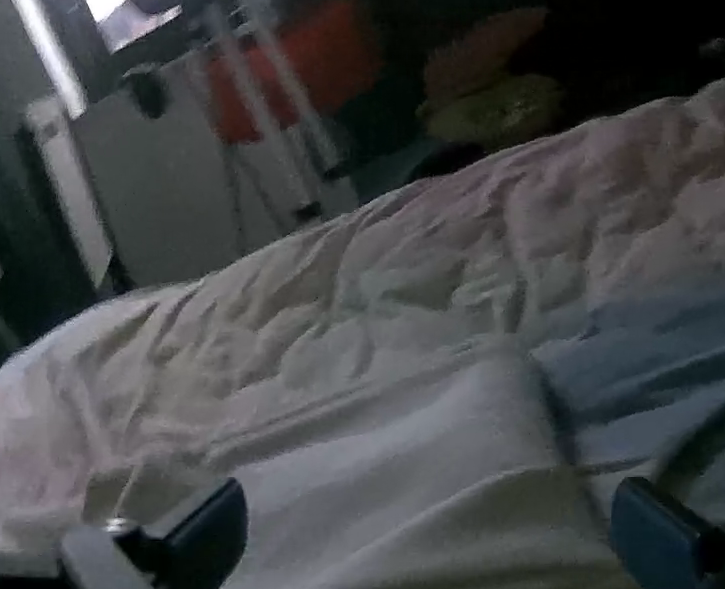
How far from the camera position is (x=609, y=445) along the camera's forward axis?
13.66 inches

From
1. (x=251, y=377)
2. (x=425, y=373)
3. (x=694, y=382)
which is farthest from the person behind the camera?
(x=251, y=377)

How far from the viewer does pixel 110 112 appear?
199.3 cm

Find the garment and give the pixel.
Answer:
(407, 493)

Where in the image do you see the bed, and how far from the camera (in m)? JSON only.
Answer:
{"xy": [718, 214], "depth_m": 0.495}

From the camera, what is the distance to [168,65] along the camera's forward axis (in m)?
1.92

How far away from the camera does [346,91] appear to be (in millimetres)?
1465

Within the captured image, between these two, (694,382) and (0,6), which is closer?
(694,382)

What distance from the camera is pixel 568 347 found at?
0.44 m

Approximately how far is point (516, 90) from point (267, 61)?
19.92 inches

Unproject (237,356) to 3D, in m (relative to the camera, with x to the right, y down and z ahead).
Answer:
(-0.115, 0.056, 0.674)

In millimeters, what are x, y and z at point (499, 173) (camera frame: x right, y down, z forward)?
(134, -121, 725)

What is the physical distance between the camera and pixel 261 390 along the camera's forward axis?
0.61 meters

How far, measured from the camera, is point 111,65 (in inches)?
80.87

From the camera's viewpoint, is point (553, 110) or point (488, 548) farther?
point (553, 110)

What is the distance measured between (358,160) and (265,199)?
305 mm

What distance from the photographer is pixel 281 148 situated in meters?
1.40

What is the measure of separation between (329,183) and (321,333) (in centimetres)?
88.6

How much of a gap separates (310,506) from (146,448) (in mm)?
279
